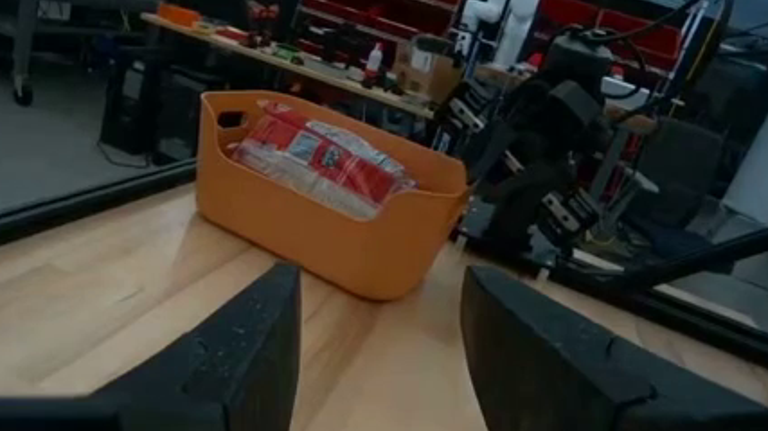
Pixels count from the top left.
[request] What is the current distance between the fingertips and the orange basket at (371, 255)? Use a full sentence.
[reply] The orange basket at (371, 255) lies roughly 41.8 centimeters from the fingertips.
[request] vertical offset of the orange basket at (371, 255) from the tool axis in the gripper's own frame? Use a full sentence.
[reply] The up/down offset of the orange basket at (371, 255) from the tool axis, in the tool frame, is 17.7 centimeters down.
